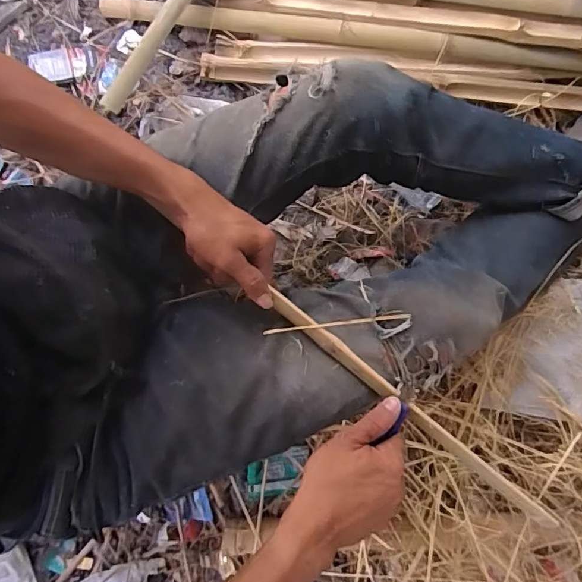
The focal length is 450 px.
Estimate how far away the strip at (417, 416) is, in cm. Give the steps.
Edge pixels: (269, 292), (557, 528)
Actual size ≈ 38.0 cm
Size in the image = √((557 - 269)² + (528 - 292)²) = 372 px
Distance from the camera = focal length × actual size / size in the image = 450 × 38.0 / 372 = 46.0 cm
